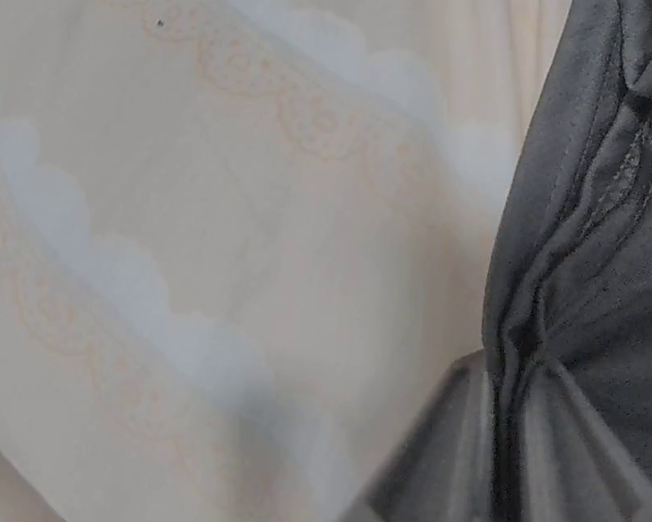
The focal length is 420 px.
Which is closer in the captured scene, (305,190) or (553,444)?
(553,444)

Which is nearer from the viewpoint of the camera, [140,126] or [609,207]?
[609,207]

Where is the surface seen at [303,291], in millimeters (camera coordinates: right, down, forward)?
(-5, 6, 95)

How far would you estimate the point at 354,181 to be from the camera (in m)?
0.097

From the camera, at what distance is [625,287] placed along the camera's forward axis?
82mm

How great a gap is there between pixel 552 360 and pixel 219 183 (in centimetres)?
8.3

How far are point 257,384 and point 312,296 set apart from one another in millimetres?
22

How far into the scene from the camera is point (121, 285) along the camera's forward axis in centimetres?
10.4

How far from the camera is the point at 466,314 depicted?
0.090 m

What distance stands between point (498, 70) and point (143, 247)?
0.098 meters

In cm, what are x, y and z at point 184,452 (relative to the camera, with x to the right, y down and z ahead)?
(-3.2, 4.2, 9.7)

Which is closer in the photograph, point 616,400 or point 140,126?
point 616,400

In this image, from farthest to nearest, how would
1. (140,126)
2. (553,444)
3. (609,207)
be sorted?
(140,126) → (609,207) → (553,444)

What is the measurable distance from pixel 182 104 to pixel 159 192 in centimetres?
2.2

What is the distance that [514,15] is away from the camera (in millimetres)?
98

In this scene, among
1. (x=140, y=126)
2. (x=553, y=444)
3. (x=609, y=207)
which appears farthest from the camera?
(x=140, y=126)

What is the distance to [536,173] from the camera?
3.51 inches

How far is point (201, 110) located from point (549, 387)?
3.96 inches

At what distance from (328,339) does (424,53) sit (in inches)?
2.93

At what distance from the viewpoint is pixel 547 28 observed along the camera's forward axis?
0.313ft

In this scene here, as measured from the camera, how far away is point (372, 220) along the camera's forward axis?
0.095 metres

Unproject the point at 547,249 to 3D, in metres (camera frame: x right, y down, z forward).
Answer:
(0.049, -0.001, 0.087)

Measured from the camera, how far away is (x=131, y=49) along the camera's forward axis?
114 mm
